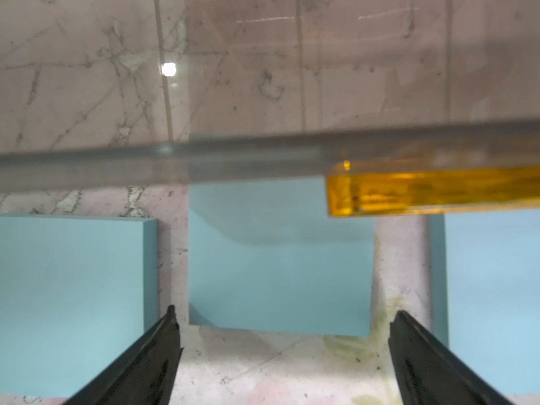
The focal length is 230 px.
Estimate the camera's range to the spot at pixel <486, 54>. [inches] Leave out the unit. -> 3.5
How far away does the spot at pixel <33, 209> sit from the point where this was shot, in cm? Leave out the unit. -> 11.9
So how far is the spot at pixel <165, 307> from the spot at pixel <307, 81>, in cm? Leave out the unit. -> 11.8
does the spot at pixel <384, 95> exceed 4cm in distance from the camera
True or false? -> true
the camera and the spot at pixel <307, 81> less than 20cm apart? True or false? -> true
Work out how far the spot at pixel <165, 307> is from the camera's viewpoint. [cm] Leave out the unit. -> 11.4
